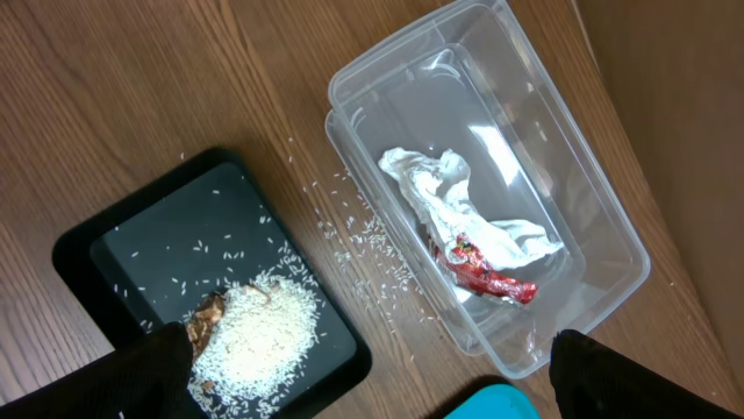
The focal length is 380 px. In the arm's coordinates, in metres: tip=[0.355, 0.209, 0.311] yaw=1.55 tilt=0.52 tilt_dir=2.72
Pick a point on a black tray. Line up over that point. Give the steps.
Black tray: pixel (202, 204)
Where the gripper would land: (308, 247)
Error right in the image ≈ -0.107 m
Error up in the image ≈ 0.045 m
Image right, in the arm's axes = (cos(yaw), sin(yaw)) = (cos(1.55), sin(1.55)) = (0.021, 1.000)
Image up, in the arm's axes = (-sin(yaw), cos(yaw)) = (-1.000, 0.021)
Move = error right · image right + error up · image up = -0.107 · (0.021, 1.000) + 0.045 · (-1.000, 0.021) = (-0.047, -0.106) m
Target = tip + move = (0.355, 0.209) + (-0.047, -0.106) = (0.308, 0.103) m
Distance to move = √((-0.047)² + (-0.106)²) = 0.116 m
Lined up before the move (within 0.02 m)? 0.116 ≥ 0.02, so no
